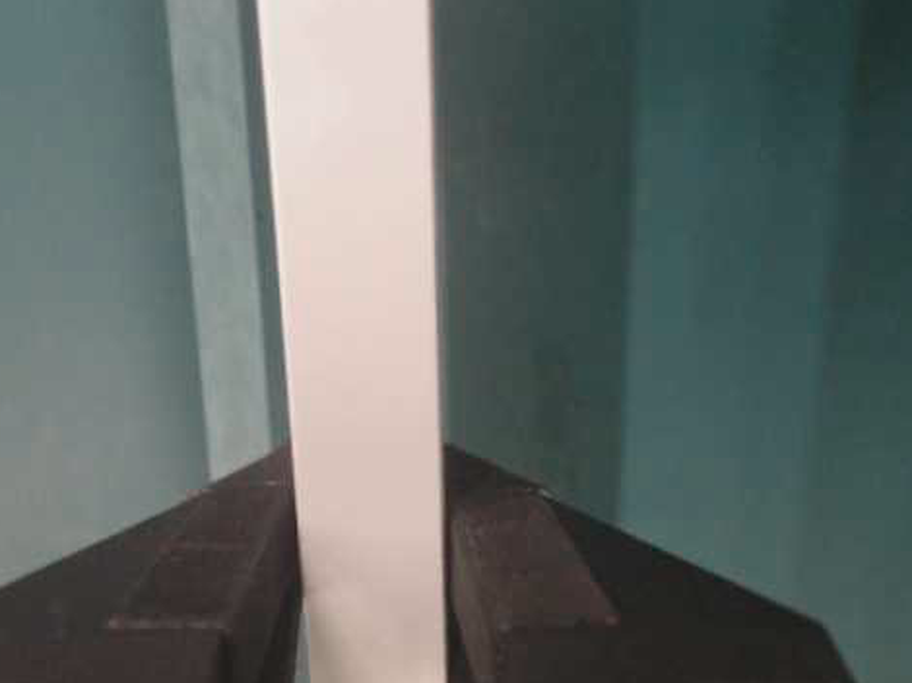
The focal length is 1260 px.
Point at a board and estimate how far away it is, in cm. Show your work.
Location: (356, 222)
Opposite edges: (288, 387), (439, 381)
Apparent size = sqrt((439 - 288)^2 + (387 - 381)^2) = 151 px
Actual size: about 1.4 cm
Distance = focal length * actual size / apparent size = 1260 * 1.4 / 151 = 11.7 cm
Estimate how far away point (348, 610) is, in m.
0.128
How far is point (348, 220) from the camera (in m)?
0.115
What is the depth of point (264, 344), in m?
0.228
